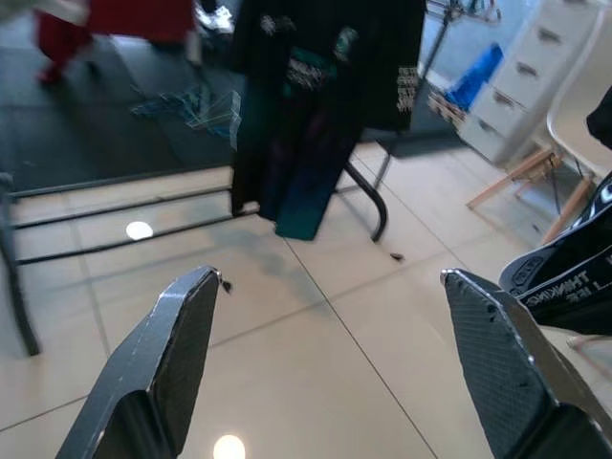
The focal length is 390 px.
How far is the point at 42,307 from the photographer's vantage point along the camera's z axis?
82.3 centimetres

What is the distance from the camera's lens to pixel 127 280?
91.2cm

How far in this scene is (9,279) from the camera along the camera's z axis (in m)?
0.776

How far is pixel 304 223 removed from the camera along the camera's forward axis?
1.054m

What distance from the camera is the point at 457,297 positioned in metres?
0.104

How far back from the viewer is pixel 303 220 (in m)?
1.049

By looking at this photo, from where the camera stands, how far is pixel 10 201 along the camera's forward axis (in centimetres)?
96.1

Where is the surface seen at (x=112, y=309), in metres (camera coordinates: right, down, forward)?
(-0.440, 0.181, 0.859)

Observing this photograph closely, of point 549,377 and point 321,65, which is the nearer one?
point 549,377

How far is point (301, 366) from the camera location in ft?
2.953

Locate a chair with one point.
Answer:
(583, 123)

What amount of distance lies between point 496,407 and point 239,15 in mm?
852

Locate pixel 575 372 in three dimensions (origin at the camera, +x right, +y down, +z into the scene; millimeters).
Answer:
(48, 26, 71)

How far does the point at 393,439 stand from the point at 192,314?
913 millimetres

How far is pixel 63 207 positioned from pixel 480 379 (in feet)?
3.725

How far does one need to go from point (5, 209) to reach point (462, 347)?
1.099m

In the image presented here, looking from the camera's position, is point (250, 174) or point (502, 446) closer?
point (502, 446)
